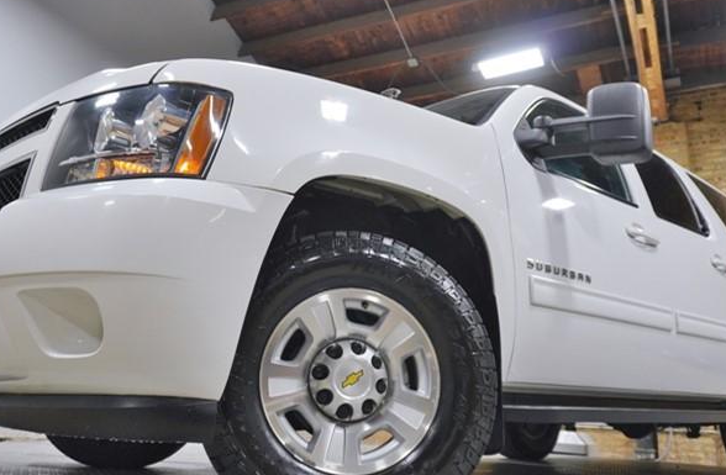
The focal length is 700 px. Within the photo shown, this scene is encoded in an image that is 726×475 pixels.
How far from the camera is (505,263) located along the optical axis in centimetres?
214

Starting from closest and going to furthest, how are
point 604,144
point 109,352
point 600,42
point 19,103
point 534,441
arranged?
point 109,352 → point 604,144 → point 534,441 → point 19,103 → point 600,42

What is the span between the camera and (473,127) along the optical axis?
231cm

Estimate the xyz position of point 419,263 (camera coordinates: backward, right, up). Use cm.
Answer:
(-185, 15, -7)

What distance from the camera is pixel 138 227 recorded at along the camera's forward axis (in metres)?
1.54

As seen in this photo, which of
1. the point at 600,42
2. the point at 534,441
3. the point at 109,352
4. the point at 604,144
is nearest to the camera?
the point at 109,352

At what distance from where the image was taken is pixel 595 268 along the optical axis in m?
2.52

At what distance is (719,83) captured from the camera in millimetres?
9709

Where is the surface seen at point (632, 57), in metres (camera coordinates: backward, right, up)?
(-9.20, 3.53, 2.36)

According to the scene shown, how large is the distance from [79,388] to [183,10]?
24.2 feet

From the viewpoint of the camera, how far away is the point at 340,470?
65.9 inches

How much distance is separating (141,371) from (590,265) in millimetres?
1626

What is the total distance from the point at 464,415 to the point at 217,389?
2.09 ft

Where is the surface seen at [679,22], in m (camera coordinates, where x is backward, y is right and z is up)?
(-8.85, 3.99, 2.71)

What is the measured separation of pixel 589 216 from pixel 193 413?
1.67 meters

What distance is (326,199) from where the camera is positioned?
2.01 metres

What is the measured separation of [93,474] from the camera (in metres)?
2.67

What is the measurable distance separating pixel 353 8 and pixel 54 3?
3.43 meters

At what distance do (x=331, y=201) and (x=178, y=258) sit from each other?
0.60m

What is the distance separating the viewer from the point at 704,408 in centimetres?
319

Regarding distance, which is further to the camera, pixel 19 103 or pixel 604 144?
pixel 19 103

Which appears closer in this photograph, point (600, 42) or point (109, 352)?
point (109, 352)

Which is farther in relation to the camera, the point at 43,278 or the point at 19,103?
the point at 19,103
